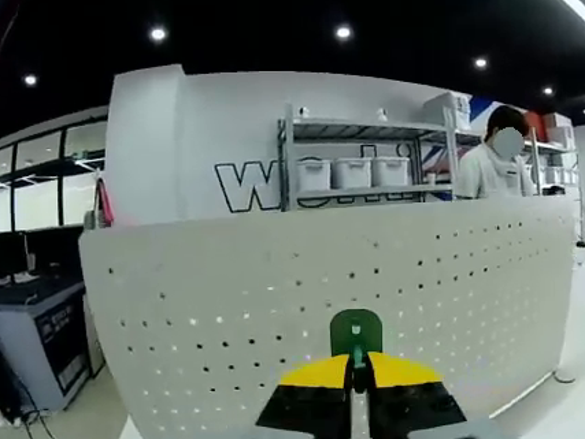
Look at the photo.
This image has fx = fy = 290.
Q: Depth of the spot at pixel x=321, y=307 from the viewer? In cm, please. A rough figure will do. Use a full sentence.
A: Measured from the camera, the spot at pixel x=321, y=307 is 27 cm away.
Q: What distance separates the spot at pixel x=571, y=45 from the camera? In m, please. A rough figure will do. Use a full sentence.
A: The spot at pixel x=571, y=45 has a depth from the camera of 1.78 m.
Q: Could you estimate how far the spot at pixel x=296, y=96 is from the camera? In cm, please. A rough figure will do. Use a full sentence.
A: Measured from the camera, the spot at pixel x=296, y=96 is 273 cm away.
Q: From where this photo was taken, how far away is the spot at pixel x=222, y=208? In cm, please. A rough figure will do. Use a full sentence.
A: In this image, the depth of the spot at pixel x=222, y=208 is roughly 263 cm.
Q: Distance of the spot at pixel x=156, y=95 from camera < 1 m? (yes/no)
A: No.
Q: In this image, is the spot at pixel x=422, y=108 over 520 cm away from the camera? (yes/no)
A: No.
